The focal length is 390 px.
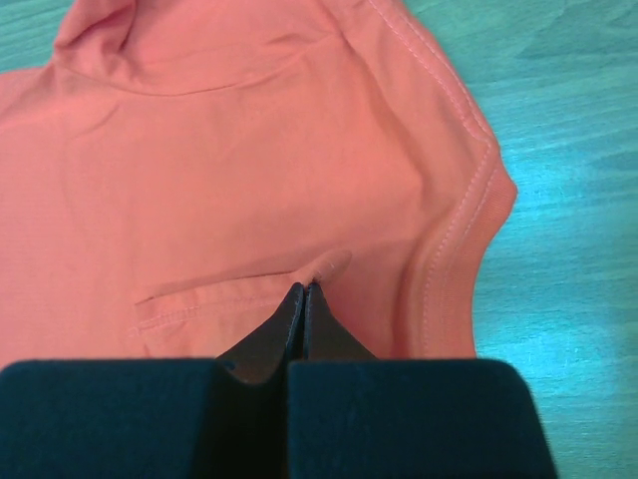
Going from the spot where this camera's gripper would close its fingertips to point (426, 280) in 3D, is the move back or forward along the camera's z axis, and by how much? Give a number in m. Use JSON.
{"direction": "forward", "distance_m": 0.051}

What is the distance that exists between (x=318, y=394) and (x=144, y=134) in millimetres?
245

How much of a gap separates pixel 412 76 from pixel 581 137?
3.45 inches

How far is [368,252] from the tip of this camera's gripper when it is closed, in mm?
71

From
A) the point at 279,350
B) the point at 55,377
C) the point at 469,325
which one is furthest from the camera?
the point at 469,325

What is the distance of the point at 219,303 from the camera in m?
0.229

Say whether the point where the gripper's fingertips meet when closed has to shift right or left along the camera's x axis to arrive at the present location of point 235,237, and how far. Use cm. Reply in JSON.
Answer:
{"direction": "left", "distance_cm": 4.4}

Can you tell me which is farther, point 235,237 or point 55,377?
point 235,237

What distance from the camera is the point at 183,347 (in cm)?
23.5

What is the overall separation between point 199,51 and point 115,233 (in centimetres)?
12.2

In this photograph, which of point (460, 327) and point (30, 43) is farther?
point (30, 43)

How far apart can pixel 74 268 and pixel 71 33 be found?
14.0cm

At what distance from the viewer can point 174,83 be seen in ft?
0.758

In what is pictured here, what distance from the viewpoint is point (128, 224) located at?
243 mm

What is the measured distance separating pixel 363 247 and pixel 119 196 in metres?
0.156

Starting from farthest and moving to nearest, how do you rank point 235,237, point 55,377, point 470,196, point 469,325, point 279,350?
point 235,237, point 469,325, point 470,196, point 279,350, point 55,377

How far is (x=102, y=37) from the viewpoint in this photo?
0.219 m

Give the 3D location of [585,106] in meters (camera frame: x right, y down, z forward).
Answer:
(0.127, -0.065, 0.187)

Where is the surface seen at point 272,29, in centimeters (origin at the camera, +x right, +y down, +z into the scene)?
(-2.7, -11.8, 21.7)

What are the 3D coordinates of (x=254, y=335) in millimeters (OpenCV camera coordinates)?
(-16, 23, 96)

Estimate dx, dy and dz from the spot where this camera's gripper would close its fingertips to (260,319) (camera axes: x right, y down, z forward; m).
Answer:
(-0.029, 0.025, 0.073)

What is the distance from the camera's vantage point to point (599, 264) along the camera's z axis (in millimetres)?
189

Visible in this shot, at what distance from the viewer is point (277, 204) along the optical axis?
0.221 m

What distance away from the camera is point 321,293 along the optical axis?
0.444ft

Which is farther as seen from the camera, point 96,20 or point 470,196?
point 96,20

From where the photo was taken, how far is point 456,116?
184 millimetres

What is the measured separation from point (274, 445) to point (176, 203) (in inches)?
7.86
